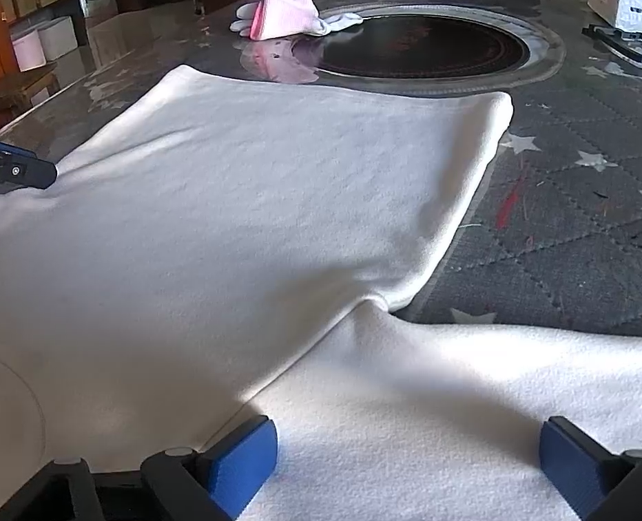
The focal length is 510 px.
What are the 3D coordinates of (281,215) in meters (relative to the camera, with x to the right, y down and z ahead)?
(-0.020, -0.023, 0.255)

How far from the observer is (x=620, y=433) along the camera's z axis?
14.0 cm

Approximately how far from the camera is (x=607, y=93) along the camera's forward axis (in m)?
0.352

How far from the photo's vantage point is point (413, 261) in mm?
212

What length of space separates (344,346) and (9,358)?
160 millimetres

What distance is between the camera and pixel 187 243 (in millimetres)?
248

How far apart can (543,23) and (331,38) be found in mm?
247

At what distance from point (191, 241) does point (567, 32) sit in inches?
18.79

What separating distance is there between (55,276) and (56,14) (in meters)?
4.163

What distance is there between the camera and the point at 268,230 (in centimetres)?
24.7

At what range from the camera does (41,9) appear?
3167 millimetres

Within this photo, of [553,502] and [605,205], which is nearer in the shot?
[553,502]

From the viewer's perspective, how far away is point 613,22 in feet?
1.610

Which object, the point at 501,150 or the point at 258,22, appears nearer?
the point at 501,150

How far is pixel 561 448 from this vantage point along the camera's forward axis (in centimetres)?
10.6

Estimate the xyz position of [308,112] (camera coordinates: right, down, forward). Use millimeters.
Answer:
(-11, -100, 339)

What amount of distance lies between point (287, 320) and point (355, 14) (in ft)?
1.507

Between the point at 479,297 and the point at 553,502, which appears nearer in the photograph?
the point at 553,502

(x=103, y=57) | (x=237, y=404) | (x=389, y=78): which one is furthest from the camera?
(x=103, y=57)

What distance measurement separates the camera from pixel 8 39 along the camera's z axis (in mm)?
1822

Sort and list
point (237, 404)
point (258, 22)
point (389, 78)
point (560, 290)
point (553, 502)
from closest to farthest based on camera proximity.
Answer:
point (553, 502), point (237, 404), point (560, 290), point (389, 78), point (258, 22)

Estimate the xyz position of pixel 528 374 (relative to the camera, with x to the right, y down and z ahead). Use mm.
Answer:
(70, 38, 160)

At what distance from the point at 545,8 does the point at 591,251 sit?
50.8 cm
